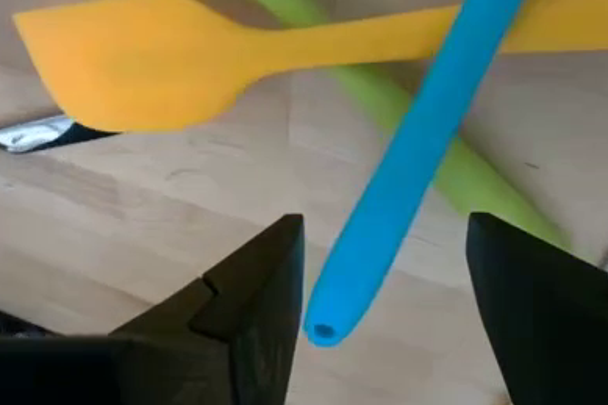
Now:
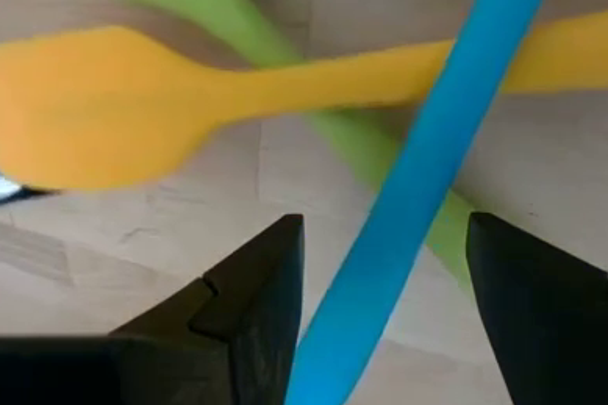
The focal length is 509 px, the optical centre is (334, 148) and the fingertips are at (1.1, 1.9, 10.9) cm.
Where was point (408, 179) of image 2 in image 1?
[416, 132]
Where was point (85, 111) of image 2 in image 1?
[139, 65]
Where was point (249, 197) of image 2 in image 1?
[280, 143]
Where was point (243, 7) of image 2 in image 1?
out of view
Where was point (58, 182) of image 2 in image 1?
[113, 126]
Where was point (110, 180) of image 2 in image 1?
[163, 123]
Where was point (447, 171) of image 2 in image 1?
[451, 126]
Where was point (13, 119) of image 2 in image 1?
[82, 69]
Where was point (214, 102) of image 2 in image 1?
[250, 58]
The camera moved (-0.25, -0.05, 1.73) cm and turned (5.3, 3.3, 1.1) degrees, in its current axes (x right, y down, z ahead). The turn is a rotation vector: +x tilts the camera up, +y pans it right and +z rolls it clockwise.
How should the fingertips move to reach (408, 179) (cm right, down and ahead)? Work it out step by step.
Same point in image 1: (416, 132)
Lens distortion: small
Corrected for the turn = (416, 132) rotated by (-5.3, -3.3, -1.1) degrees = (386, 178)
Parallax in x = 386 - 408 = -22 px
Pixels from centre = 386 - 334 = 52 px
Depth = (focal length × move right - pixels from centre × move ahead) / parallax = (509 × (-0.25) - 52 × 1.73) / (-22) = (-127.25 - 89.96) / (-22) = -217.21 / (-22) = 9.9 cm
Right of the camera = (x - centre x) × depth / focal length = (408 - 334) × 9.9 / 509 = 1.4 cm
Down from the camera = (y - centre y) × depth / focal length = (179 - 148) × 9.9 / 509 = 0.6 cm
From the fingertips = (right, down, depth) - fingertips = (1.4, 0.6, 9.9) - (1.1, 1.9, 10.9) = (0.3, -1.3, -1.0) cm
Between the fingers? maybe
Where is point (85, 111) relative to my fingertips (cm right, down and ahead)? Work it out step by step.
Same point in image 1: (139, 65)
Lens distortion: small
Corrected for the turn = (139, 65) rotated by (-5.3, -3.3, -1.1) degrees = (106, 115)
Parallax in x = 106 - 85 = 21 px
Pixels from centre = 106 - 334 = -228 px
Depth = (focal length × move right - pixels from centre × move ahead) / parallax = (509 × (-0.25) - (-228) × 1.73) / 21 = (-127.25 - (-394.44)) / 21 = 267.19 / 21 = 12.7 cm
Right of the camera = (x - centre x) × depth / focal length = (85 - 334) × 12.7 / 509 = -6.2 cm
Down from the camera = (y - centre y) × depth / focal length = (111 - 148) × 12.7 / 509 = -0.9 cm
From the fingertips = (right, down, depth) - fingertips = (-6.2, -0.9, 12.7) - (1.1, 1.9, 10.9) = (-7.3, -2.8, 1.8) cm
Between the fingers? no
